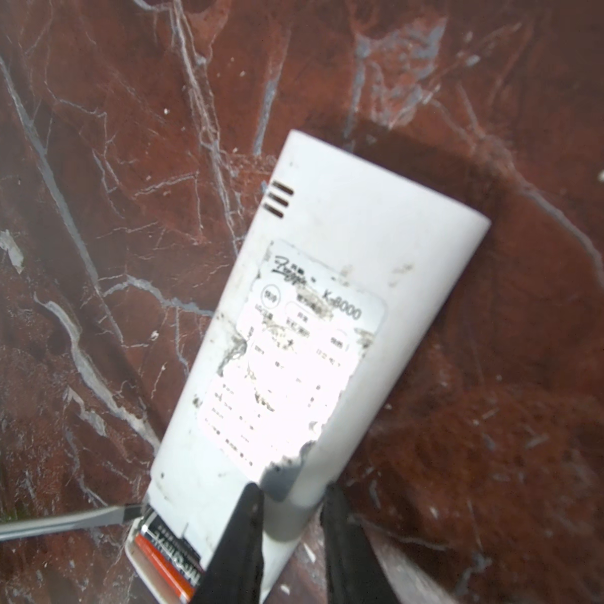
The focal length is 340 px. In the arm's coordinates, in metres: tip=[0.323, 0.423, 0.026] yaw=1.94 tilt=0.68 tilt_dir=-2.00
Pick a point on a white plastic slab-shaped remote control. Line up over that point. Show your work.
White plastic slab-shaped remote control: pixel (316, 313)
Going straight down, the gripper lands at: (285, 498)
Offset right in the picture ≈ 0.011 m
Offset up in the picture ≈ 0.047 m
Picture right, in the arm's axes = (cos(yaw), sin(yaw)) = (cos(1.94), sin(1.94)) = (-0.361, 0.933)
Picture up, in the arm's axes = (-sin(yaw), cos(yaw)) = (-0.933, -0.361)
Move = offset right × picture right + offset up × picture up = 0.011 × (-0.361, 0.933) + 0.047 × (-0.933, -0.361) = (-0.048, -0.007) m
New position = tip + move = (0.323, 0.423) + (-0.048, -0.007) = (0.275, 0.416) m
Distance to move = √((-0.048)² + (-0.007)²) = 0.049 m
Already lined up (within 0.02 m)? 0.049 ≥ 0.02, so no
